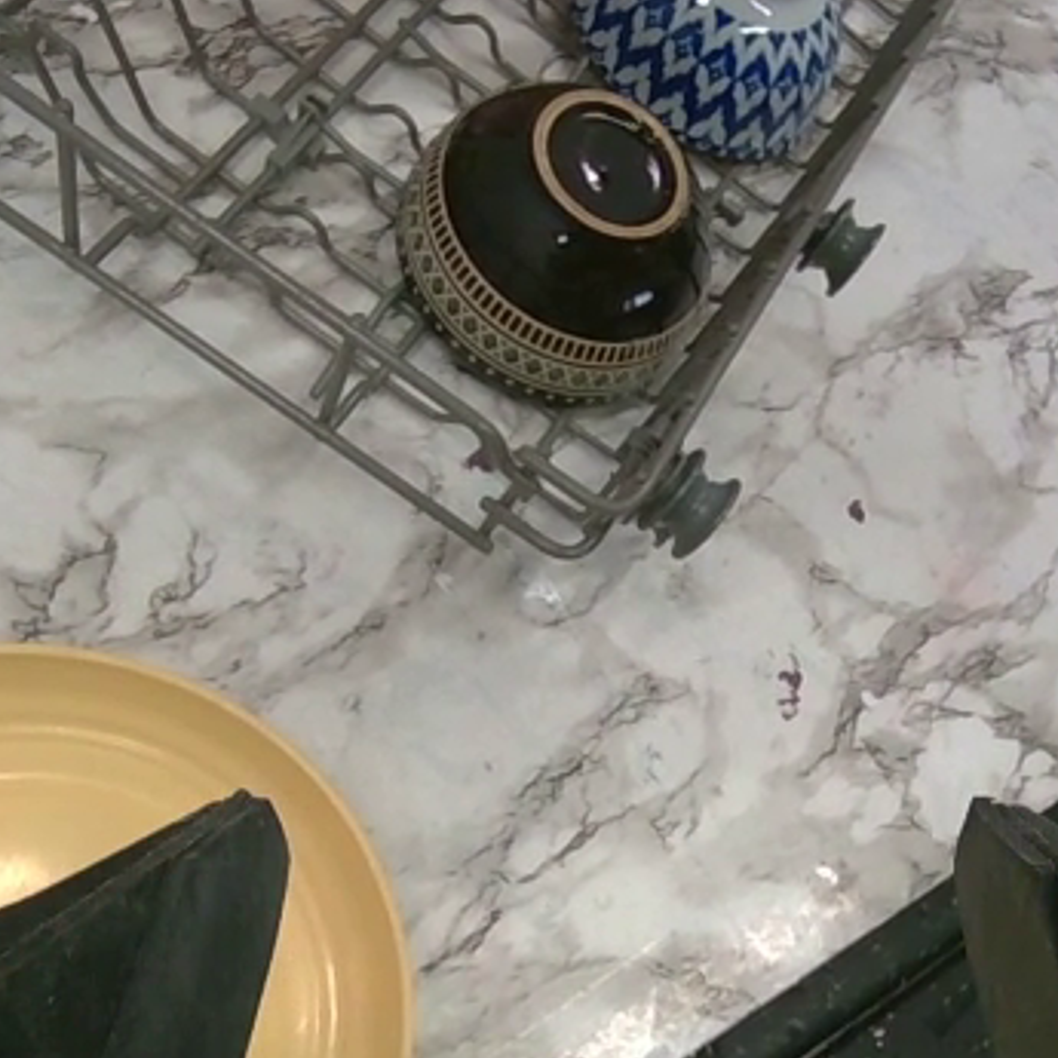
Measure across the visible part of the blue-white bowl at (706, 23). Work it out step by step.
True size ≈ 10.0 cm
Edge pixels: (584, 44), (838, 44)
Size in the image = 838 − 584 = 254 px
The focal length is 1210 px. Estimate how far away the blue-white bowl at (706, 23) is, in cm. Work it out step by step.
Depth = focal length × true size ÷ size in the image = 1210 × 10.0 ÷ 254 = 47.6 cm
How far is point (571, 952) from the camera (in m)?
0.384
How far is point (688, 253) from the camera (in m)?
0.401
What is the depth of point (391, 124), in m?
0.432
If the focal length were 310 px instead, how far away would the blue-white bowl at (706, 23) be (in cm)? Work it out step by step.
Depth = focal length × true size ÷ size in the image = 310 × 10.0 ÷ 254 = 12.2 cm
